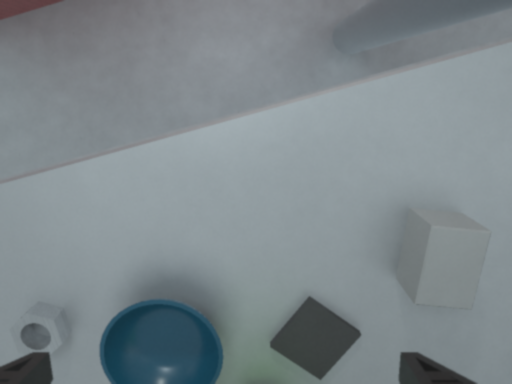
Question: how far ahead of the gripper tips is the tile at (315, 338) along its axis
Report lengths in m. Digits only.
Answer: 0.188

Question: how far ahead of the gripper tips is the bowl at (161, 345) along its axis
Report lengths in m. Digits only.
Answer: 0.188

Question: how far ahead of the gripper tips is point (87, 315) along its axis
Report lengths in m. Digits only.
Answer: 0.191

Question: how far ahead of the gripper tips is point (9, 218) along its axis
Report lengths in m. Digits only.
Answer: 0.190

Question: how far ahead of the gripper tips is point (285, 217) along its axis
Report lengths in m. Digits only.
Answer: 0.194

